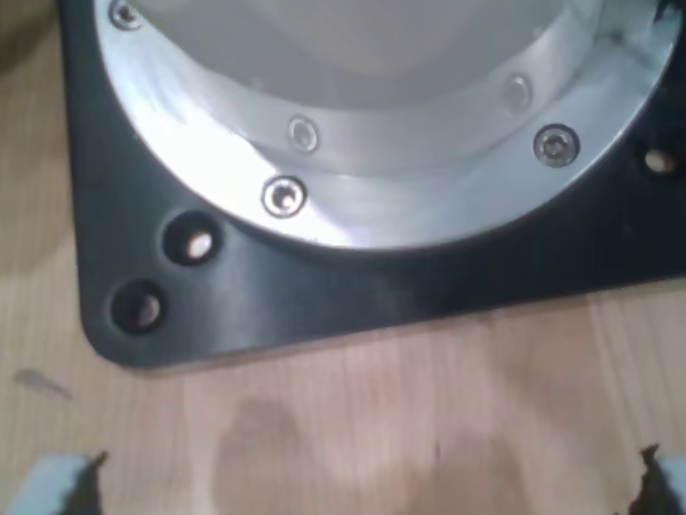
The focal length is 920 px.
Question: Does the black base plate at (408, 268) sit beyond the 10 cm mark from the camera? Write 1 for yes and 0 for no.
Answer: 1

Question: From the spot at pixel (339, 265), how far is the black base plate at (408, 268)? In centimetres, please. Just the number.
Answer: 1.4

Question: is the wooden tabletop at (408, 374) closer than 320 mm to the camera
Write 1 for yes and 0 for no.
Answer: 1

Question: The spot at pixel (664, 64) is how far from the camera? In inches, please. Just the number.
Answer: 7.0

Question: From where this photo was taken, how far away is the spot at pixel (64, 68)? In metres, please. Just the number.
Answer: 0.209

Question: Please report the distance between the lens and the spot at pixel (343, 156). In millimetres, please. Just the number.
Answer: 175

